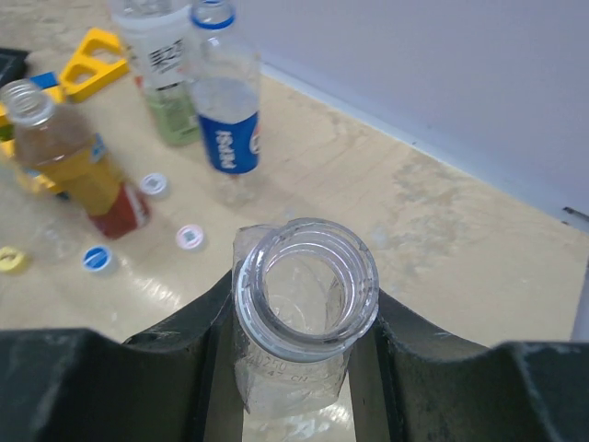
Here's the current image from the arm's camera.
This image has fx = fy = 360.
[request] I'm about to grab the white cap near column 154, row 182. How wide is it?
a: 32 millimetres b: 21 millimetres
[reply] a
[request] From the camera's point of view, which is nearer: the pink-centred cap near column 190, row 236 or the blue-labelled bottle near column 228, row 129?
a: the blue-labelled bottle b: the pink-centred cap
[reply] a
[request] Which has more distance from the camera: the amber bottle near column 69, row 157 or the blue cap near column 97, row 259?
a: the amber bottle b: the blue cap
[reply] b
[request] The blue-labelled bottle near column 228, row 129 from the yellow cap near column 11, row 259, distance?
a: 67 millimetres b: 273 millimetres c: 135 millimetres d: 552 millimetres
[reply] b
